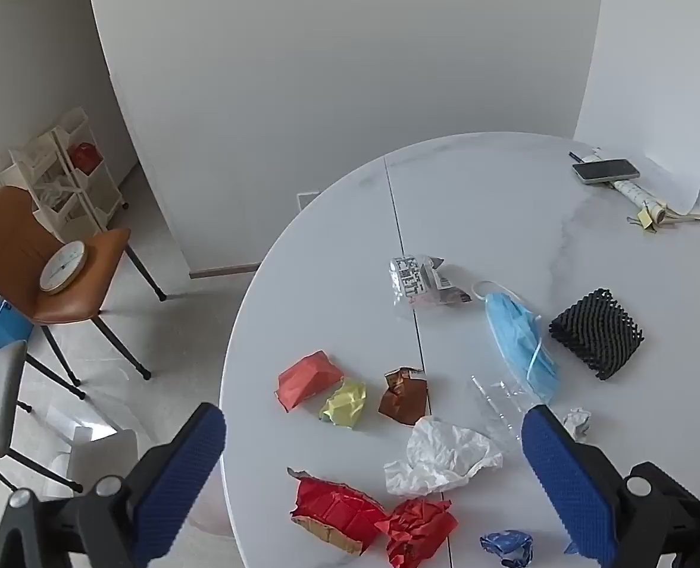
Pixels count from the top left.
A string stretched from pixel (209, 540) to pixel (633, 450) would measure 45.9 inches.
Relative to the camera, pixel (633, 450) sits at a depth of 12.0 inches.
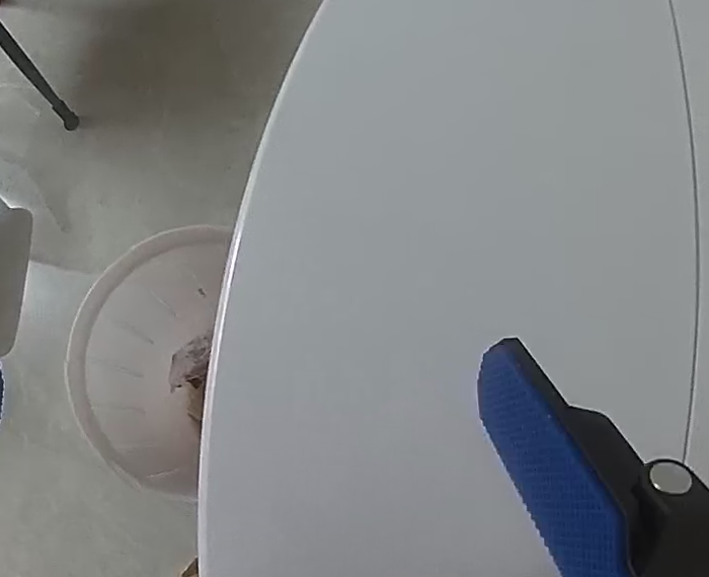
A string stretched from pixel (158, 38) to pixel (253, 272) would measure 48.3 inches.
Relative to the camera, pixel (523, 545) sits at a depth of 10.5 inches.
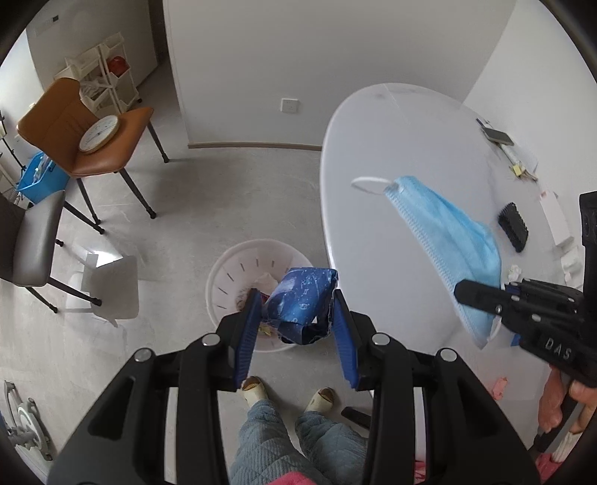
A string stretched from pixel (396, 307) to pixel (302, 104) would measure 46.8 inches.
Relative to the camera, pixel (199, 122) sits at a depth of 46.0 inches.
